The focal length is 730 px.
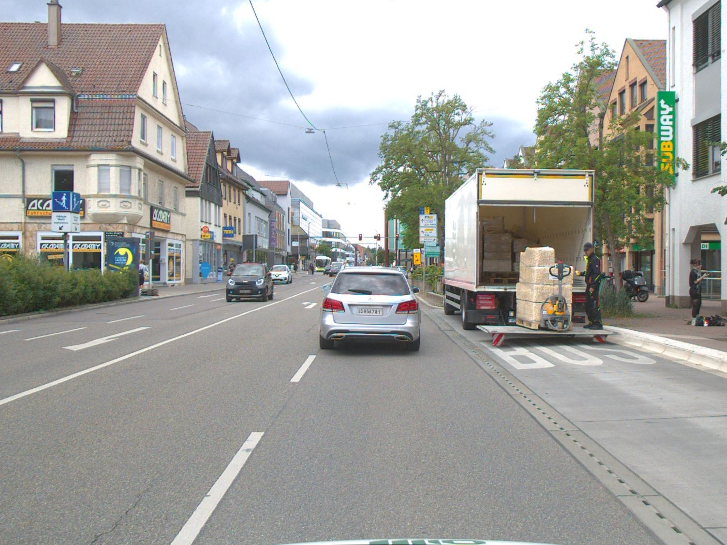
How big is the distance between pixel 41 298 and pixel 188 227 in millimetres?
33318

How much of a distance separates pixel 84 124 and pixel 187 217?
1633cm

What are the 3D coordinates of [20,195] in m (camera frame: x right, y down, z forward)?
(-18.08, -3.88, 39.35)

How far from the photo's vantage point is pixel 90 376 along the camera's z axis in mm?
9773

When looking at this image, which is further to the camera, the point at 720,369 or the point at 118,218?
the point at 118,218

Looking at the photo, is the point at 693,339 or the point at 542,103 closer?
the point at 693,339

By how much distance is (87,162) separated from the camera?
1549 inches

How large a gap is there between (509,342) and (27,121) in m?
33.7

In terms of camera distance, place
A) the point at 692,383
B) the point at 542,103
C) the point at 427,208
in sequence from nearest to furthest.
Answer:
1. the point at 692,383
2. the point at 542,103
3. the point at 427,208

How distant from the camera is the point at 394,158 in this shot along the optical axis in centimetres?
6552

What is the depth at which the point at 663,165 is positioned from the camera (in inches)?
964

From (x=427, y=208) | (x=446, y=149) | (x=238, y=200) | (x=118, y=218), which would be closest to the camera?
(x=118, y=218)

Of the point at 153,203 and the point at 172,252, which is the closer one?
the point at 153,203

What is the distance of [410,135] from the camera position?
218ft

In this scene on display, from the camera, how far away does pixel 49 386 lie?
8.90 m

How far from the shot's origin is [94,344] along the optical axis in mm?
13835

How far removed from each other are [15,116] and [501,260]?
30.3 metres

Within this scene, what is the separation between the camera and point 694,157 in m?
24.0

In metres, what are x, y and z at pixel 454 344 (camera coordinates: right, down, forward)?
(1.80, 1.37, 14.49)

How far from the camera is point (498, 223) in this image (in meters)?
21.6

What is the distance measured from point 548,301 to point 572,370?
150 inches

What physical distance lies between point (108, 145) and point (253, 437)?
35.6m

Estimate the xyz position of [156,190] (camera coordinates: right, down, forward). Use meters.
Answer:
(-12.44, -4.73, 44.55)
